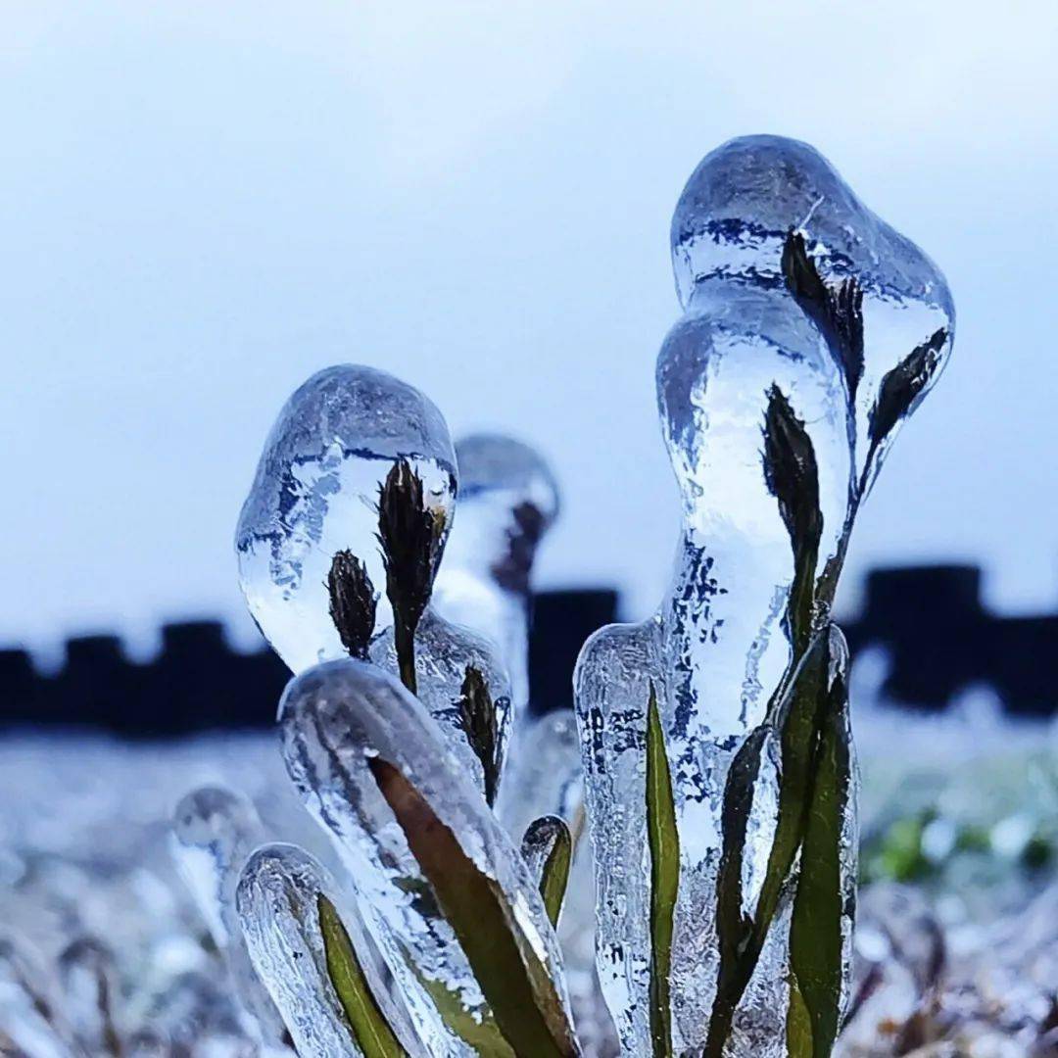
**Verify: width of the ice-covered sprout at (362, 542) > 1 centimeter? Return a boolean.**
true

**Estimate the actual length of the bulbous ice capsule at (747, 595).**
about 8.4 centimeters

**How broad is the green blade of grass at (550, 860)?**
about 0.5 centimeters

